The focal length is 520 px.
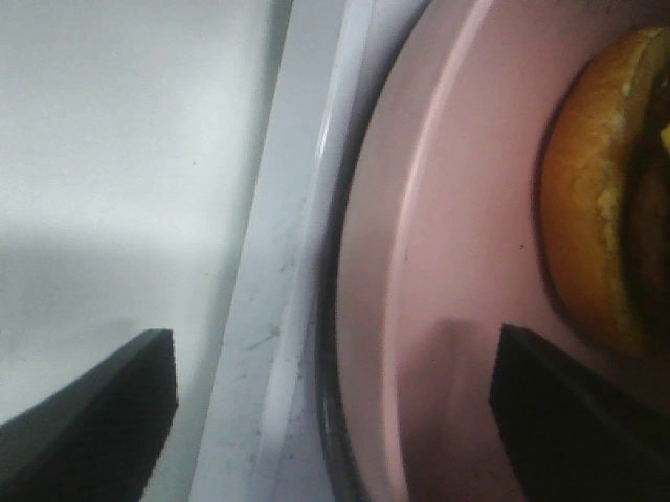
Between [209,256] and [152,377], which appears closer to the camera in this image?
[152,377]

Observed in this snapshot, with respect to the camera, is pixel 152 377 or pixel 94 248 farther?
pixel 94 248

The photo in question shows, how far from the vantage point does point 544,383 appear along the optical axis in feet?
0.32

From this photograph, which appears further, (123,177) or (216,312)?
(216,312)

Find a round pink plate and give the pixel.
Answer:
(450, 263)

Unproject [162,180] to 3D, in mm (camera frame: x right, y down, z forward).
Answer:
(-52, -15, 159)

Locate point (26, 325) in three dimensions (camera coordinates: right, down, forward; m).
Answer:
(-0.083, 0.026, 0.142)

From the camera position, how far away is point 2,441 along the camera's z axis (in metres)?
0.07

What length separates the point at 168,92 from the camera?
15.7cm

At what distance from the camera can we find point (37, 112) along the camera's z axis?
5.43 inches

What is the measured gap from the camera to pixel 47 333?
0.14 m

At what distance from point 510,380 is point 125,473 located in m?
0.08

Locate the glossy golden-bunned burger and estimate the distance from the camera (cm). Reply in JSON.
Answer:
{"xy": [607, 200], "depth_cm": 15.3}

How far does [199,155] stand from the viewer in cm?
16.5

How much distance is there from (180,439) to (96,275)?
0.06m

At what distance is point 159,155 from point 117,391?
3.39 inches

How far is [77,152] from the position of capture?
145 mm

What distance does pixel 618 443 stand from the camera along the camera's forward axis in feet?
0.24

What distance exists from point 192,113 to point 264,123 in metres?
0.03
